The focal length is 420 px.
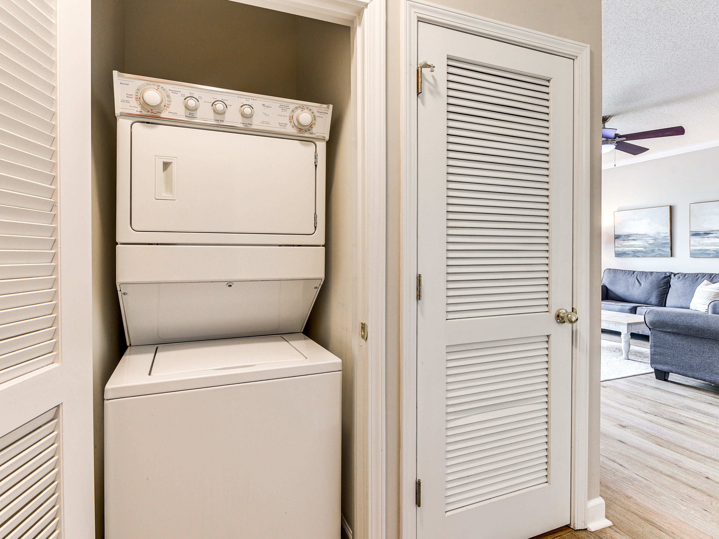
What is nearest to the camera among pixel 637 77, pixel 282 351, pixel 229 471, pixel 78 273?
pixel 78 273

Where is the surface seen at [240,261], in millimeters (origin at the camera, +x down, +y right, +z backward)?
(-28, -401, -1416)

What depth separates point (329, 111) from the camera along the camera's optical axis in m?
1.51

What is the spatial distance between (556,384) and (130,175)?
164 centimetres

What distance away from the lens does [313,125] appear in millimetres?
1486

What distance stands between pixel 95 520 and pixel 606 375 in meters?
3.86

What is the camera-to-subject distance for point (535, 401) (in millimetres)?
1556

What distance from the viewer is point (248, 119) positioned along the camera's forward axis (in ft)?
4.62

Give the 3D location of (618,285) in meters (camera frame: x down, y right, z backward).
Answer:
(0.22, 3.61, -5.78)

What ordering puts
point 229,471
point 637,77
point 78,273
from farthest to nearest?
point 637,77
point 229,471
point 78,273

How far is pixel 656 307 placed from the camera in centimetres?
494

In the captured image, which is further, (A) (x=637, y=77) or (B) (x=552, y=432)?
(A) (x=637, y=77)

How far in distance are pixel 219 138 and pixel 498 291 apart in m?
1.09

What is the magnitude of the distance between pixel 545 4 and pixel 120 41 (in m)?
1.67

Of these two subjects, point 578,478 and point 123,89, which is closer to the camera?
point 123,89

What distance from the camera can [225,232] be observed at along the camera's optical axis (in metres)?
1.39

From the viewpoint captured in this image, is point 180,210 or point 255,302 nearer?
point 180,210

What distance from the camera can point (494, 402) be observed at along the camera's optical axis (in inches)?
58.7

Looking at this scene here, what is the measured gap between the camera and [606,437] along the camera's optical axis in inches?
97.8

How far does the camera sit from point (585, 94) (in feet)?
5.17

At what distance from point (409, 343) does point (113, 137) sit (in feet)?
4.27

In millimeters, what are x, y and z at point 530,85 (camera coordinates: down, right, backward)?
(-663, 615, -1496)

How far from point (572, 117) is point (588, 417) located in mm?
1165
